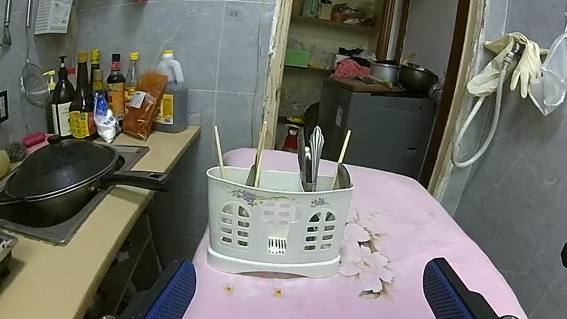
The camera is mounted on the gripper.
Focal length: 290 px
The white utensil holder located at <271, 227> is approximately 7 in in width.
